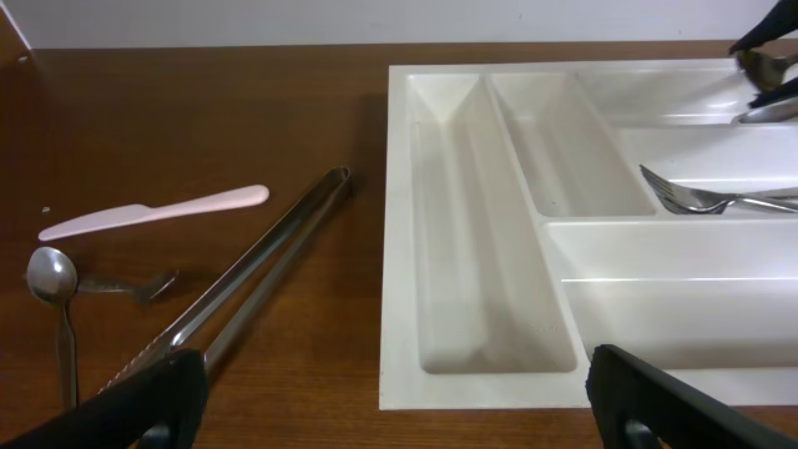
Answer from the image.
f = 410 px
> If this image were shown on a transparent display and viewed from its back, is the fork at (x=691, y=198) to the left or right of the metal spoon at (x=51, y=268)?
Left
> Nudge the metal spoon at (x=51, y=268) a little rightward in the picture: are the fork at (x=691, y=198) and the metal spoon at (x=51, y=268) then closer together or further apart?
Closer together
